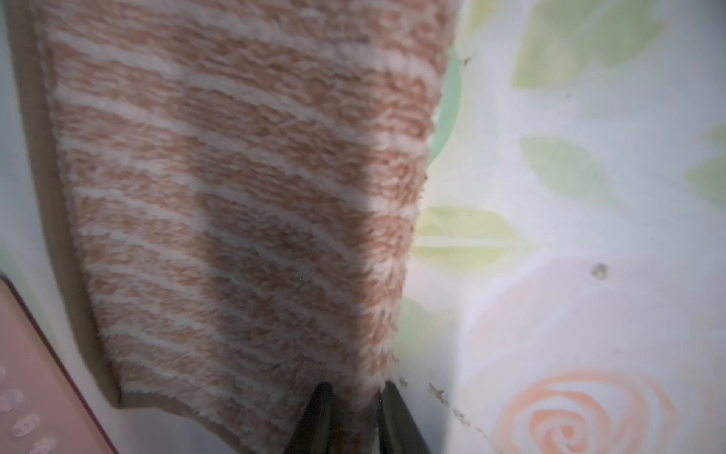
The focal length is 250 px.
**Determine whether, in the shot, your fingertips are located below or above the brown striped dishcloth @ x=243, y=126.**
below

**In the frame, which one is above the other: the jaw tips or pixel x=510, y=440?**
the jaw tips

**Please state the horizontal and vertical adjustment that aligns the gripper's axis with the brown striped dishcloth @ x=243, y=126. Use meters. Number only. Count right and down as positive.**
[-0.031, -0.082]

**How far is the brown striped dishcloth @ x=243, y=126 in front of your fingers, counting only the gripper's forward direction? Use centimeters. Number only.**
1.2

